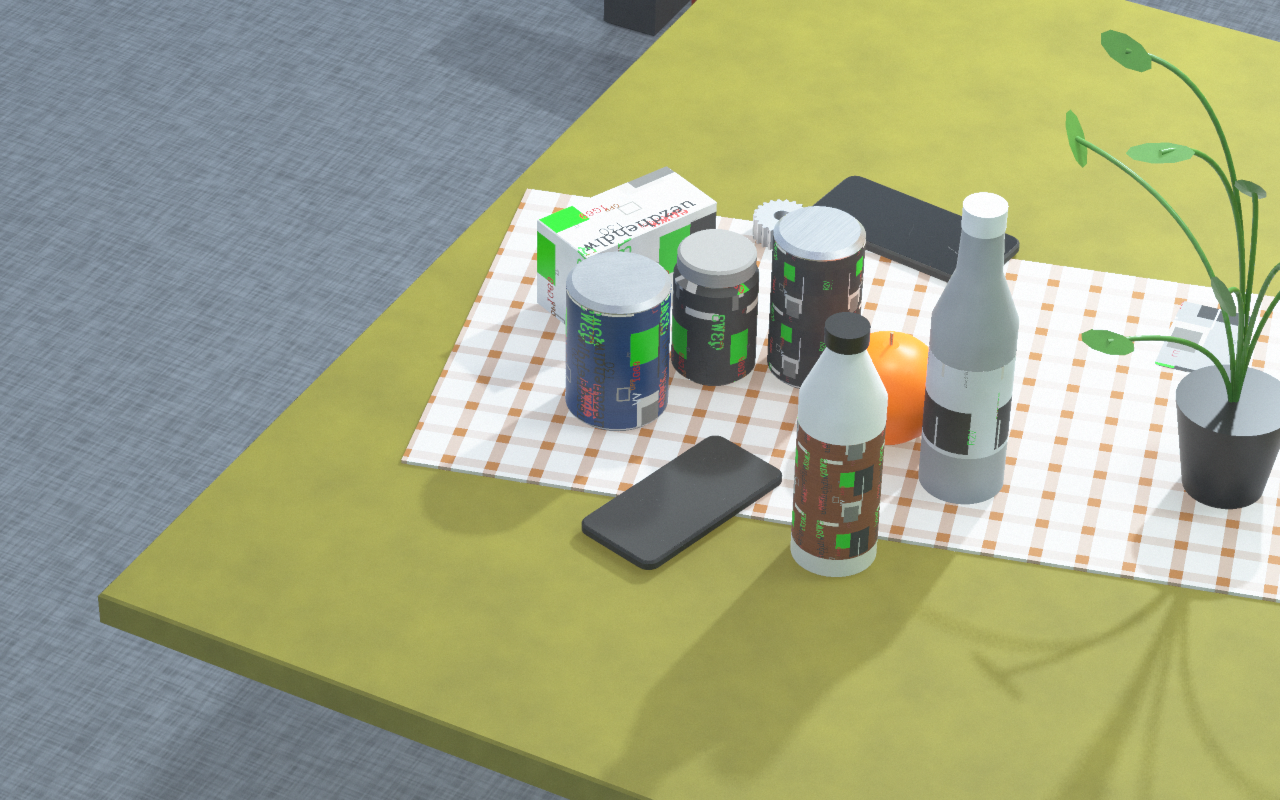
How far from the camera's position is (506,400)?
2614 millimetres

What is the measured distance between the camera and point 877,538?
97.57 inches

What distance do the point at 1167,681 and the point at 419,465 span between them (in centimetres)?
54.8

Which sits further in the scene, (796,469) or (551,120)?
(551,120)

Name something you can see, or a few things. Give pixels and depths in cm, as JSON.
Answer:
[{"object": "phone", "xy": [905, 226], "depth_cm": 278.6}]

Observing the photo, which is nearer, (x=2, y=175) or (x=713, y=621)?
(x=713, y=621)

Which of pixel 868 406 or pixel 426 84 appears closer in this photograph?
pixel 868 406

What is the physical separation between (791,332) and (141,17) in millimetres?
2059

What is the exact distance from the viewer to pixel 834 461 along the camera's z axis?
7.885 feet

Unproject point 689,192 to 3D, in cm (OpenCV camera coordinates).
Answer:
(3.7, -15.4, 269.6)

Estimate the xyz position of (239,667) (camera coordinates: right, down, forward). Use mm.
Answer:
(-266, 178, 2411)

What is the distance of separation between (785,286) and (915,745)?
15.66 inches

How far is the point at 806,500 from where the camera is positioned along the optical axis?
243.5cm

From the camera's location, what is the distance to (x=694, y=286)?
8.472 ft

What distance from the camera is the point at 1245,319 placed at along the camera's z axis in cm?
246.3

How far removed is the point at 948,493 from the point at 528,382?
1.062 feet

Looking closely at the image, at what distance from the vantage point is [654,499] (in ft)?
8.246

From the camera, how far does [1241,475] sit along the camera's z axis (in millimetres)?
2504
